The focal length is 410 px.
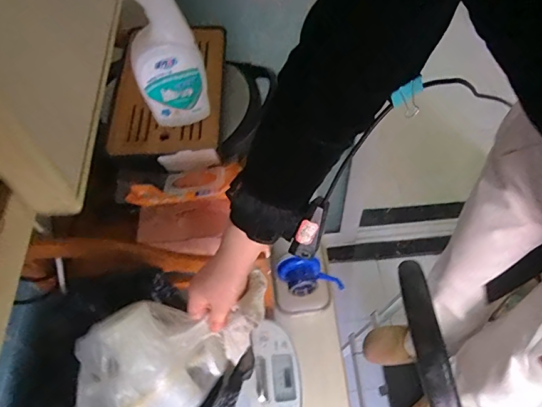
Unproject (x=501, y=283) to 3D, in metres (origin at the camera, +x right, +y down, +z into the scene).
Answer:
(0.309, 0.107, 0.517)

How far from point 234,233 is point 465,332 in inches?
24.95

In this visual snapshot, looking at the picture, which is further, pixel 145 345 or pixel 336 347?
pixel 336 347

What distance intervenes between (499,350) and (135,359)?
0.591m

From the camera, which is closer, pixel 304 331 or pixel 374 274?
pixel 304 331

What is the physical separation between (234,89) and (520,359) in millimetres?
718

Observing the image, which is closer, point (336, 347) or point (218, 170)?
point (218, 170)

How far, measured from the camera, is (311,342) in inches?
40.04

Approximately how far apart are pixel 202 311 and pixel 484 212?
0.422m

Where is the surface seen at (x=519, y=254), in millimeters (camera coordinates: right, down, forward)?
(364, 74, 566)

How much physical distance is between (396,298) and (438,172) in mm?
1252

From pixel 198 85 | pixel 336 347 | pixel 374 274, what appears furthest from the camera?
pixel 374 274

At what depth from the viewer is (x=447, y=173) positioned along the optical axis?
2.114m

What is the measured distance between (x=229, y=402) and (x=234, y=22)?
958 mm

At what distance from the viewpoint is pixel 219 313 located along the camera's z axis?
0.510m

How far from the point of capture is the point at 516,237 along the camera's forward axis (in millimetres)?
556

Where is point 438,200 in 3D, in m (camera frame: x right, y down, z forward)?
(0.894, -0.012, 2.140)

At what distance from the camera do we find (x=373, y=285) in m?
1.946

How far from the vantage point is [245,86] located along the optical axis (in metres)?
0.892

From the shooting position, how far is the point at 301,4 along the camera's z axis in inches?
45.64

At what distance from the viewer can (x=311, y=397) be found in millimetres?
954

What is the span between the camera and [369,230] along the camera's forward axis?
2087 mm

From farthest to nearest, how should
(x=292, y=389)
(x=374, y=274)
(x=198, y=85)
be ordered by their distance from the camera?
(x=374, y=274) > (x=292, y=389) > (x=198, y=85)
